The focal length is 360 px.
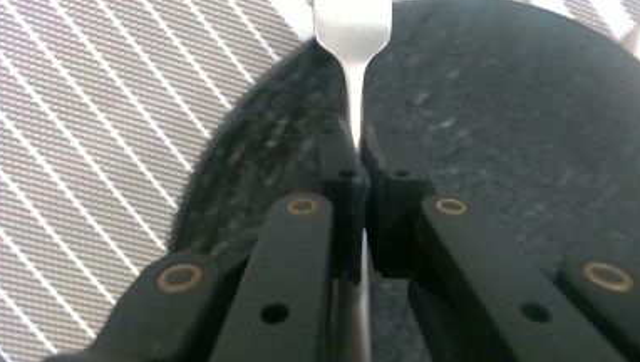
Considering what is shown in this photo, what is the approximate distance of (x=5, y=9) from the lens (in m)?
0.13

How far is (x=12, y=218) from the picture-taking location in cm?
12.6

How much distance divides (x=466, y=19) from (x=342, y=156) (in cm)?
7.4

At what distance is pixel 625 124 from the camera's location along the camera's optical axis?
0.439 ft

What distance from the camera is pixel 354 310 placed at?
3.65 inches

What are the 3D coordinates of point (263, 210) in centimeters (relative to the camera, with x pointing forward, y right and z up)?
(12.1, -1.8, -1.0)

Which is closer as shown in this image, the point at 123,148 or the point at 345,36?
the point at 345,36

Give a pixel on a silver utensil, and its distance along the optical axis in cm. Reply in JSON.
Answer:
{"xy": [352, 19], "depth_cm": 10.6}

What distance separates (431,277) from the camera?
0.08 m

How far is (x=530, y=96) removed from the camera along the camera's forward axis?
0.13 metres

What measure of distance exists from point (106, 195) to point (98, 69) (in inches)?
1.75

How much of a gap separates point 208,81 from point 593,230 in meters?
0.16

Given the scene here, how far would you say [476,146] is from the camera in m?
0.13

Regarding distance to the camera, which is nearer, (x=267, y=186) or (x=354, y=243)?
(x=354, y=243)

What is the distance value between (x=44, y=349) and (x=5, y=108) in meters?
0.08

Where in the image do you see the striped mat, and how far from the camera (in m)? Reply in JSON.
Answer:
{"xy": [77, 113], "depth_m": 0.130}

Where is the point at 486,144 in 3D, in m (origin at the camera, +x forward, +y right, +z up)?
(0.134, 0.062, 0.013)

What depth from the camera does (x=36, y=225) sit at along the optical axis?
12.7cm
